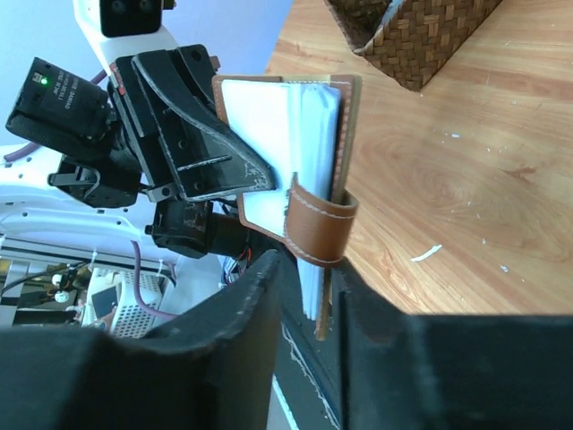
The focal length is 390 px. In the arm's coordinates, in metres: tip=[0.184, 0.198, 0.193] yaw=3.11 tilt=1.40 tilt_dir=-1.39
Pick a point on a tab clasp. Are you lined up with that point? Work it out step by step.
Tab clasp: pixel (321, 225)
Where the gripper would land if lowered straight down: (530, 309)
Offset right in the image ~ 0.026 m (measured in the arm's xy plane; from this camera angle, the point appears left of the landing spot)
Offset up in the image ~ 0.003 m
Image right, in the arm's axes = (cos(yaw), sin(yaw)) = (cos(3.11), sin(3.11)) = (-1.000, 0.032)
Image up, in the arm's axes = (-sin(yaw), cos(yaw)) = (-0.032, -1.000)
Move = offset right * image right + offset up * image up = 0.026 * (-1.000, 0.032) + 0.003 * (-0.032, -1.000) = (-0.026, -0.002) m
Goal = tip + move = (0.184, 0.198) + (-0.026, -0.002) = (0.158, 0.196) m
Distance to move = sqrt((-0.026)**2 + (-0.002)**2) = 0.026 m
Lined up (within 0.02 m)? 0.026 >= 0.02, so no
